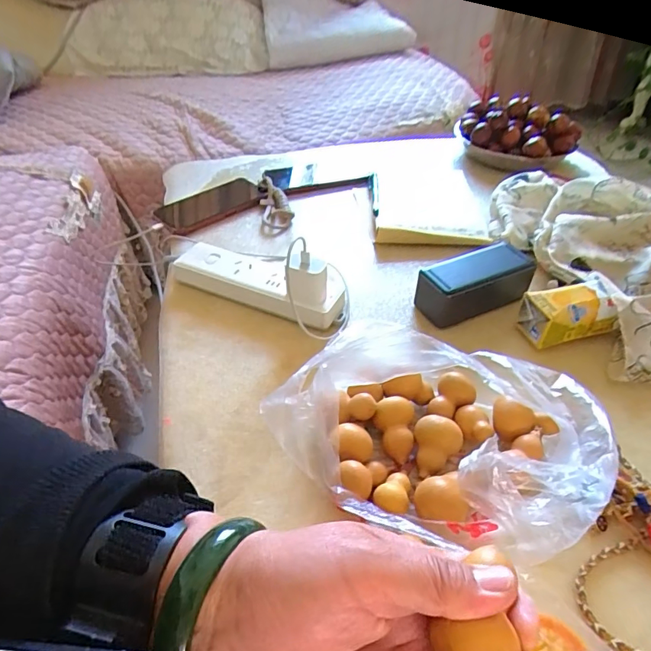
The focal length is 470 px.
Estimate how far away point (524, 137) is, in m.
0.794
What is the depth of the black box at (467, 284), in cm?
52.8
